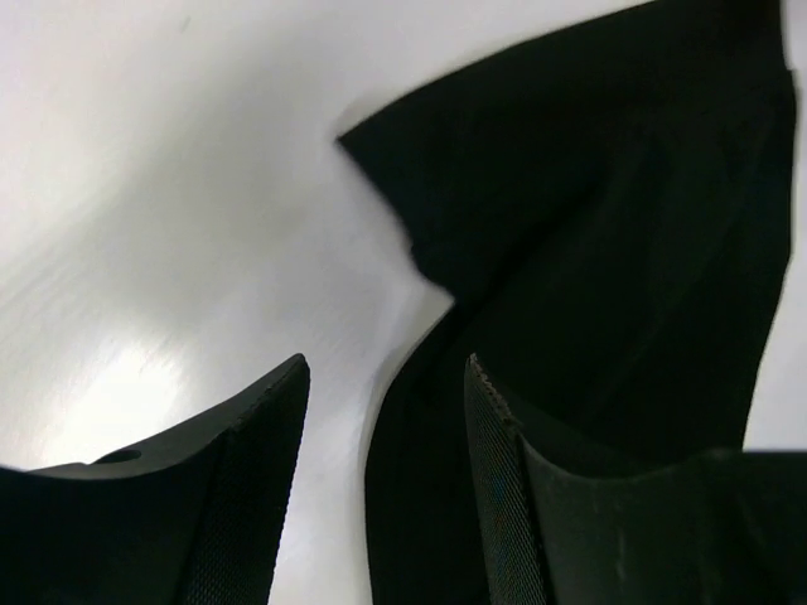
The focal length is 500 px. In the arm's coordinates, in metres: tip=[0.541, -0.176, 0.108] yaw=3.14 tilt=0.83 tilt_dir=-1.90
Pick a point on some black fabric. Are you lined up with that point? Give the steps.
Black fabric: at (586, 182)
Spot straight below the gripper: (328, 321)
Error right in the picture ≈ 0.137 m
Error up in the picture ≈ 0.070 m
Picture right, in the arm's axes = (cos(yaw), sin(yaw)) = (cos(3.14), sin(3.14)) = (-1.000, 0.002)
Picture up, in the arm's axes = (-sin(yaw), cos(yaw)) = (-0.002, -1.000)
Move = error right × picture right + error up × picture up = 0.137 × (-1.000, 0.002) + 0.070 × (-0.002, -1.000) = (-0.137, -0.070) m
Target = tip + move = (0.541, -0.176) + (-0.137, -0.070) = (0.404, -0.246) m
Distance to move = √((-0.137)² + (-0.070)²) = 0.154 m
Lined up (within 0.02 m)? 0.154 ≥ 0.02, so no
